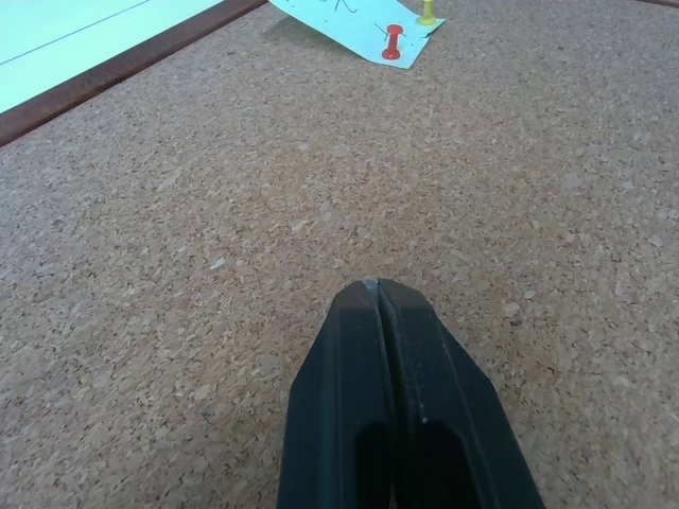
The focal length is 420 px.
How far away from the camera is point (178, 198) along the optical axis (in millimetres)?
132

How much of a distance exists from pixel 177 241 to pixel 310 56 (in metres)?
0.110

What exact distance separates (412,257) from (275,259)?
38 mm

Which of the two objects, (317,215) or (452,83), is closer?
(317,215)

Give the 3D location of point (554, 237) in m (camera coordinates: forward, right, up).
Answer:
(0.116, 0.059, 0.006)

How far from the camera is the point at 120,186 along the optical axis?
13.7 cm

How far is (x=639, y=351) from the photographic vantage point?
0.309 ft

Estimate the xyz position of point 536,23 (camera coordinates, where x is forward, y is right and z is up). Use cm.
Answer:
(19.2, 9.1, 11.0)

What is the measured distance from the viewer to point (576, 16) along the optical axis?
0.195m

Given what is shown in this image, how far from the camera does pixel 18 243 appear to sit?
124 mm

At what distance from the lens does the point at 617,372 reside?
0.301 ft

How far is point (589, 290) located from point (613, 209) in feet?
0.105

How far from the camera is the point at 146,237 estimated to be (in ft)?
0.404

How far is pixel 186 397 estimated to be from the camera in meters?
0.094

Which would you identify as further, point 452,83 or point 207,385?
point 452,83

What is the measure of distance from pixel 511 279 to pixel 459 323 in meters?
0.020

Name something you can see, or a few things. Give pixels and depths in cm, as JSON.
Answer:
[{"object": "red pushpin", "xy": [393, 40], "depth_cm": 17.5}]

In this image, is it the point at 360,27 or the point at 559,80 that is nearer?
the point at 559,80
